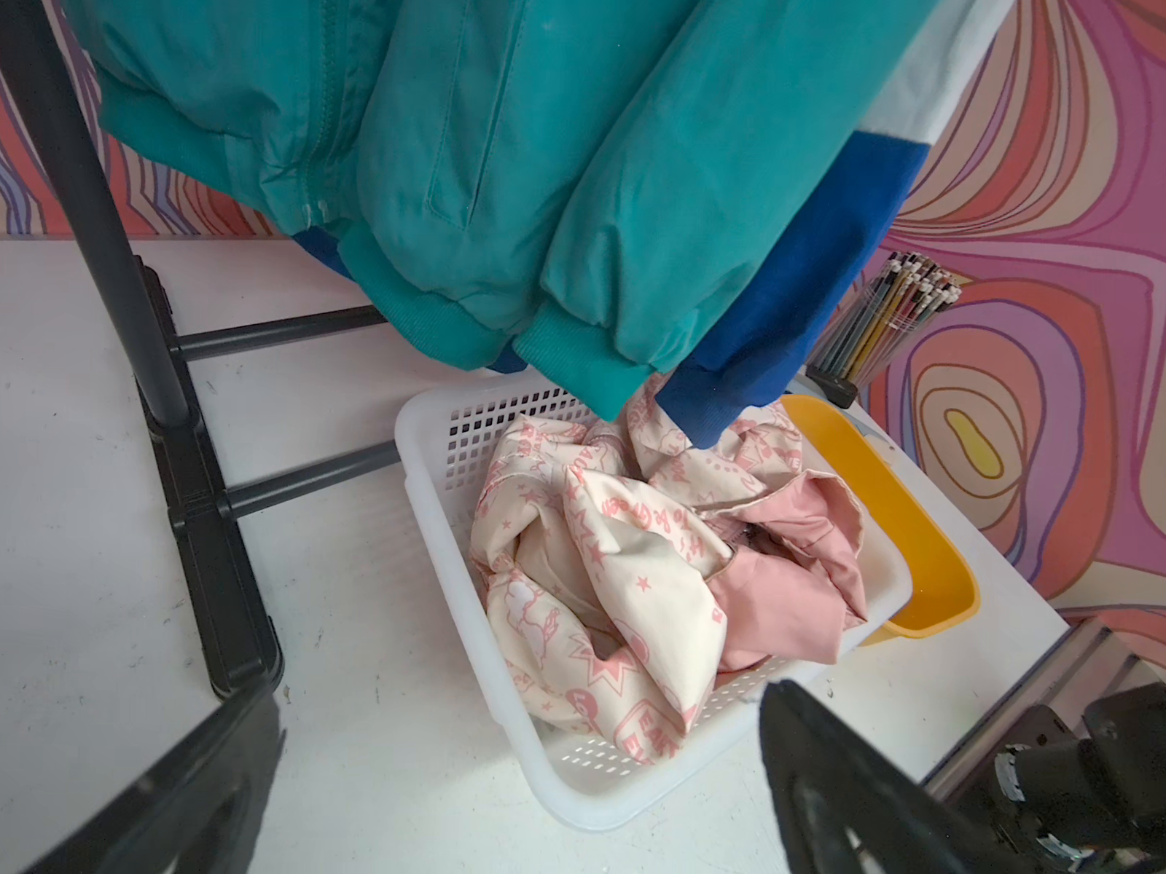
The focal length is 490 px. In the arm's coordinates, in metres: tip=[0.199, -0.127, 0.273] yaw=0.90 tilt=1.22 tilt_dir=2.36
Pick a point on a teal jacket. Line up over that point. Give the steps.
Teal jacket: pixel (555, 165)
Where the gripper would land: (379, 835)
Error right in the picture ≈ 0.008 m
Error up in the picture ≈ 0.173 m
Picture right, in the arm's axes = (cos(yaw), sin(yaw)) = (cos(0.90), sin(0.90)) = (0.622, 0.783)
Picture up, in the arm's axes = (-sin(yaw), cos(yaw)) = (-0.783, 0.622)
Move = error right × picture right + error up × picture up = 0.008 × (0.622, 0.783) + 0.173 × (-0.783, 0.622) = (-0.130, 0.114) m
New position = tip + move = (0.199, -0.127) + (-0.130, 0.114) = (0.069, -0.013) m
Length of the move = √((-0.130)² + 0.114²) = 0.173 m
Lined up already (within 0.02 m)? 0.173 ≥ 0.02, so no
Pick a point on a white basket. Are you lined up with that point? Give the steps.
White basket: pixel (589, 784)
Where the gripper would land: (379, 835)
Error right in the picture ≈ 0.089 m
Error up in the picture ≈ 0.013 m
Picture right, in the arm's axes = (cos(yaw), sin(yaw)) = (cos(0.90), sin(0.90)) = (0.622, 0.783)
Picture up, in the arm's axes = (-sin(yaw), cos(yaw)) = (-0.783, 0.622)
Move = error right × picture right + error up × picture up = 0.089 × (0.622, 0.783) + 0.013 × (-0.783, 0.622) = (0.045, 0.078) m
New position = tip + move = (0.199, -0.127) + (0.045, 0.078) = (0.244, -0.049) m
Length of the move = √(0.045² + 0.078²) = 0.090 m
Lined up (within 0.02 m)? 0.090 ≥ 0.02, so no
